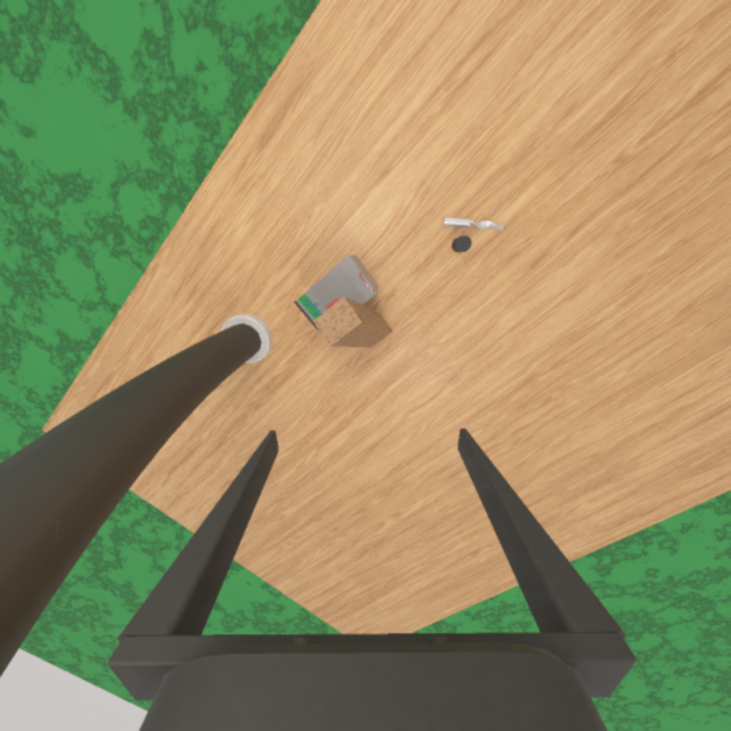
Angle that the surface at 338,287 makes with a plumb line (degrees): 90
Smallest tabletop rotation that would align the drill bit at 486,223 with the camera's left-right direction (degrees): 6
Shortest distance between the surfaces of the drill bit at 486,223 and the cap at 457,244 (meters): 0.012
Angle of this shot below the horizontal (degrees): 68
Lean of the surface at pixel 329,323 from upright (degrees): 68
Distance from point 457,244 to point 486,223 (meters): 0.057
